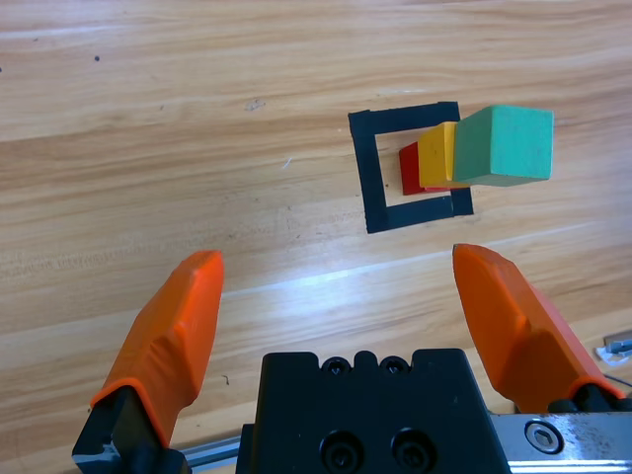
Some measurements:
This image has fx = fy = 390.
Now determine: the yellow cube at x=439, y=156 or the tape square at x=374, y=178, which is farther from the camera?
The tape square.
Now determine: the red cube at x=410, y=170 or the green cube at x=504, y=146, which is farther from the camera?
The red cube.
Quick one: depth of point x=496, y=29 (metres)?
Its depth is about 0.352m.
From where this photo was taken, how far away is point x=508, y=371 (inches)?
It's about 4.1in away.
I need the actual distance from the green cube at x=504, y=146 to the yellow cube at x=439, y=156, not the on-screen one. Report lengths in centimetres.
Around 5.2cm.
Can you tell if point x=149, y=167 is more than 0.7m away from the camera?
no
